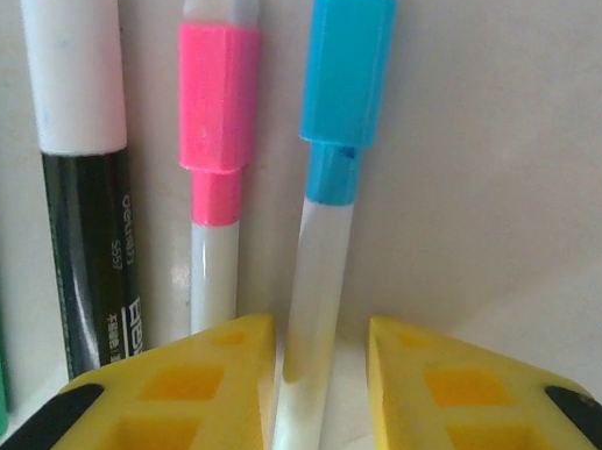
Which side of the blue cap at pixel [346, 69] would I tap, right or left as seen in the image, to move it closer to the white cap at pixel [73, 57]?

Right.

If you flipped this picture across its horizontal axis, on which side of the pink cap at pixel [218, 98] would the white cap at pixel [73, 57] be: left or right?

Left.

In 'from the camera, the blue cap at pixel [346, 69] is on the ___ of the pink cap at pixel [218, 98]', which option is incorrect, left or right?

Left.

